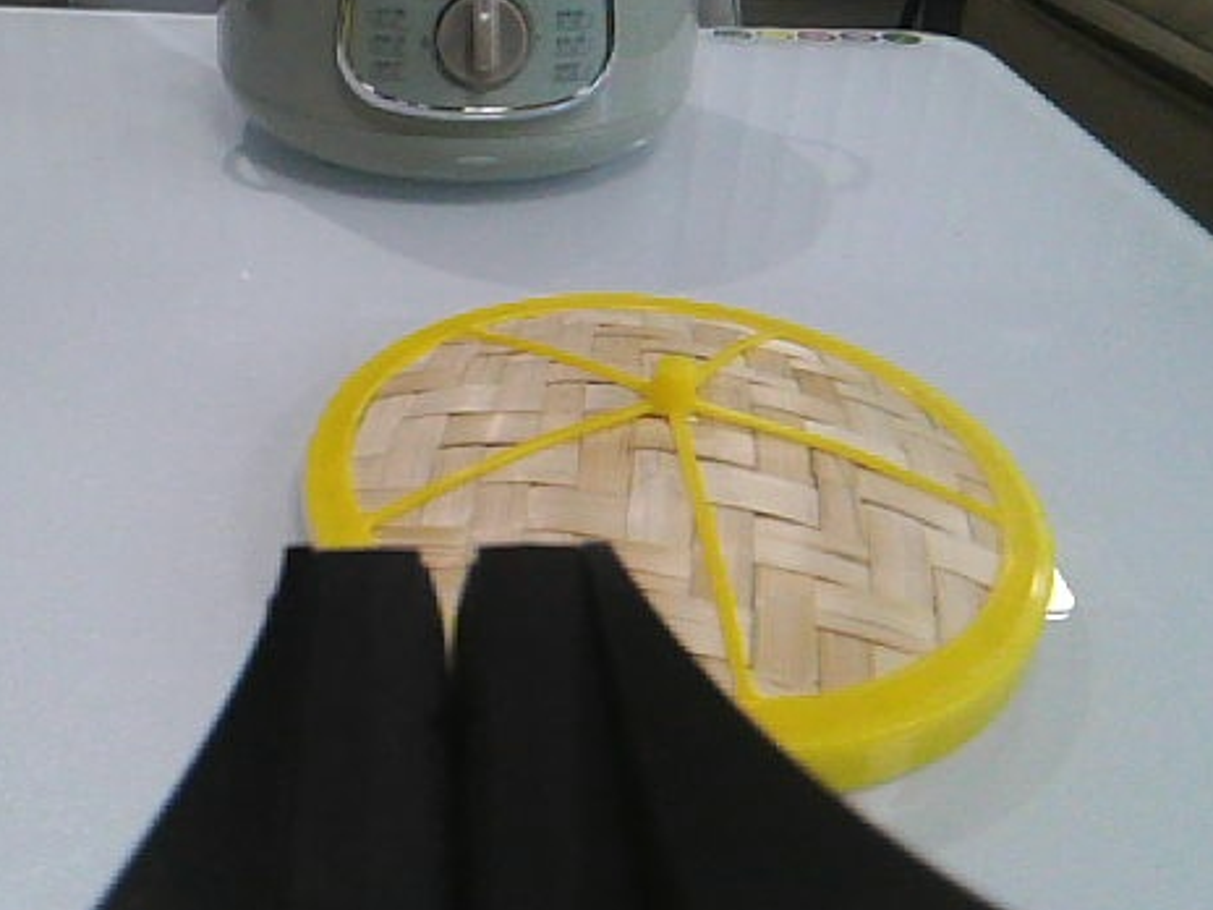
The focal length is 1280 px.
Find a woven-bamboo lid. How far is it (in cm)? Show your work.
Location: (824, 526)
Endpoints: (374, 360), (1030, 646)
Size in pixels = √((1030 - 374)² + (646 - 360)²) = 716 px
Actual size ≈ 21.4 cm
Distance = focal length × actual size / size in pixels = 1280 × 21.4 / 716 = 38.3 cm
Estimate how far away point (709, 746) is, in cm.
8.3
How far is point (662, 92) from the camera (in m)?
0.611
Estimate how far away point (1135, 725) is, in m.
0.335
